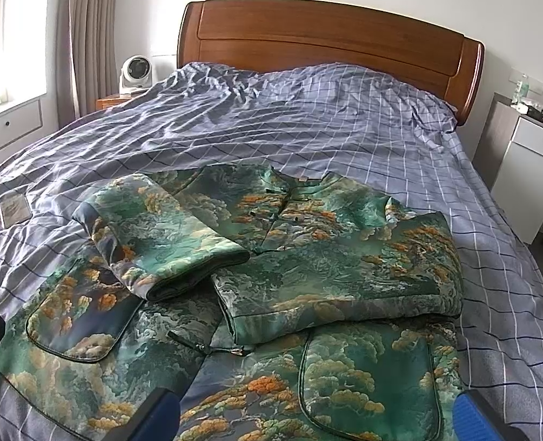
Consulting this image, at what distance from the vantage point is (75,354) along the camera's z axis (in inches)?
10.73

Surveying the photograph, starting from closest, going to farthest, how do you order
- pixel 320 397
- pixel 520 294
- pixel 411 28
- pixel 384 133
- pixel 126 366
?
1. pixel 320 397
2. pixel 126 366
3. pixel 520 294
4. pixel 384 133
5. pixel 411 28

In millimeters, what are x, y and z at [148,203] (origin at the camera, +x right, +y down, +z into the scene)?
(-186, -32, 482)

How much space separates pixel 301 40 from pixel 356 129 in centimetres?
91.6

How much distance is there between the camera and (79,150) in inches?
30.93

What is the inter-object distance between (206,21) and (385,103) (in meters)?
1.25

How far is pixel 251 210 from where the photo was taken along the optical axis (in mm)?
549

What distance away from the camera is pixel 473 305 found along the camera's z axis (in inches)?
15.42

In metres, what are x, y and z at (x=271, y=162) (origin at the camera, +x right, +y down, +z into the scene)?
(-0.002, -0.137, 0.770)

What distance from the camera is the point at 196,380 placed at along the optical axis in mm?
259

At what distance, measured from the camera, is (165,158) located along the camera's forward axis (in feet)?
2.37

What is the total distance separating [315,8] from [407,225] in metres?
1.69

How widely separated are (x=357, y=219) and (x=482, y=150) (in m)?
1.66

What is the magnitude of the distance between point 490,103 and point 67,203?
213.4 centimetres

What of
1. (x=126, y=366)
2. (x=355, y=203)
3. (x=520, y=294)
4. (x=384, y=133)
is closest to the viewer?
(x=126, y=366)

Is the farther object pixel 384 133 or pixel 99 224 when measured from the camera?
pixel 384 133

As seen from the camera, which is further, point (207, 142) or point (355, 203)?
point (207, 142)

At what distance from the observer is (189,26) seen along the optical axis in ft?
6.04

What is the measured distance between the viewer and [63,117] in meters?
2.03

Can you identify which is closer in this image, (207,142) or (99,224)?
(99,224)

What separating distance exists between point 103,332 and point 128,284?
60 mm

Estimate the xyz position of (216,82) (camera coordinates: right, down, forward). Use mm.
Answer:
(-293, -711, 1577)

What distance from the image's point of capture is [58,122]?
2.00 metres
